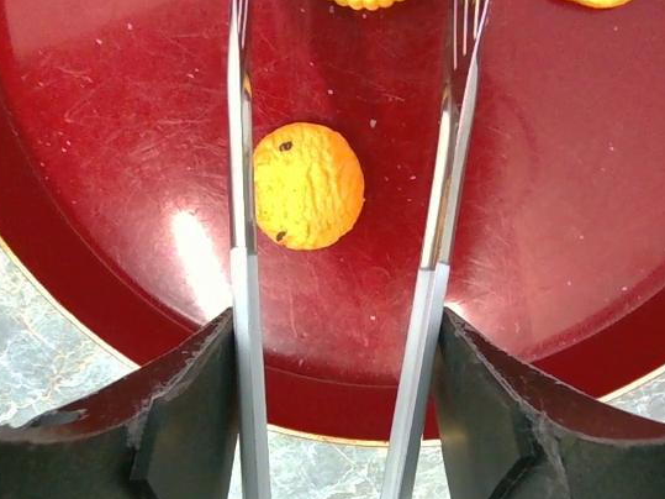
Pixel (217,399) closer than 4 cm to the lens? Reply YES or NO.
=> NO
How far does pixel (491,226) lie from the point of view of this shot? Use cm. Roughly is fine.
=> Pixel (491,226) sits about 19 cm away.
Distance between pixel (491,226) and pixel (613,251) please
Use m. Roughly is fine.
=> Somewhere around 0.04 m.
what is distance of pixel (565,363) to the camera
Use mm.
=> Approximately 189 mm.
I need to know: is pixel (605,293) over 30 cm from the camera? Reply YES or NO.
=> NO
